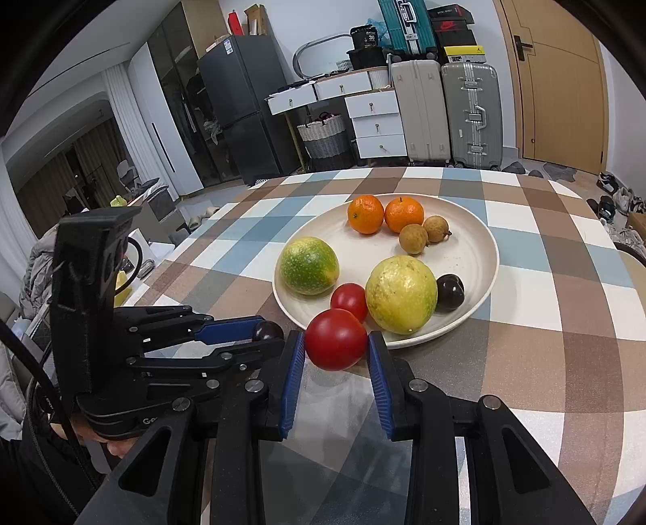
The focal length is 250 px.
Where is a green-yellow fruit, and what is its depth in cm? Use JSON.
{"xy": [309, 265], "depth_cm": 20.9}
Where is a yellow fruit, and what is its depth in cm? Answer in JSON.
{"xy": [401, 294], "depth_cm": 15.5}
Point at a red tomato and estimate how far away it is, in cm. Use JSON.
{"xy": [336, 338], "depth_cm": 11.9}
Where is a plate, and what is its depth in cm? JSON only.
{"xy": [477, 238], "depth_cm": 22.1}
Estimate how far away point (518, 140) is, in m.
1.473
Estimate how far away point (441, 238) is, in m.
0.243
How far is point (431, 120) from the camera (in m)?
1.387
